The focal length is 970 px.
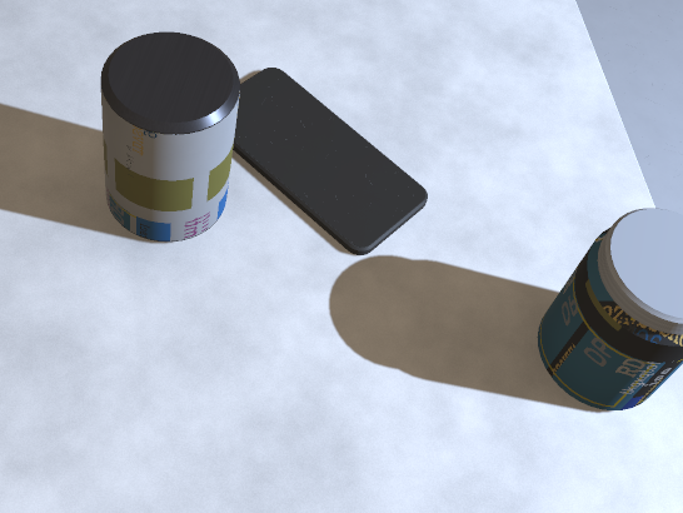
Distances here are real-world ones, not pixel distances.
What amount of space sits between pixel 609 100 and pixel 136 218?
1.218ft

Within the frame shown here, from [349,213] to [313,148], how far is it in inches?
2.20

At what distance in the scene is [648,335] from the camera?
50.6 centimetres

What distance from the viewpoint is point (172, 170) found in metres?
0.530

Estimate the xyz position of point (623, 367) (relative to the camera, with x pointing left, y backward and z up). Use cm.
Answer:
(-15.5, -53.1, -6.1)

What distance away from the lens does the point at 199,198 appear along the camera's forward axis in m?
0.562

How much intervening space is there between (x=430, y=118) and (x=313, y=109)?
8.7 centimetres

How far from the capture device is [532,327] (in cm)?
60.4

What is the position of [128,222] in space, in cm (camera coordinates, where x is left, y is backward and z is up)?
(12.7, -58.0, 2.1)

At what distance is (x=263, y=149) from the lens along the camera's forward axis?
634mm

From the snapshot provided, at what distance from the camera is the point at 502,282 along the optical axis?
0.619m

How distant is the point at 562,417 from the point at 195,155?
261mm

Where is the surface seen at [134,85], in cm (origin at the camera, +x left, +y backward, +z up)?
(10.9, -51.2, 9.0)

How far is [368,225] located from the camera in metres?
0.615

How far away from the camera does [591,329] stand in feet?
1.735

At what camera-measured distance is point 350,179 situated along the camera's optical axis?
633mm

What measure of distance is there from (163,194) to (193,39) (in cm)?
8.8
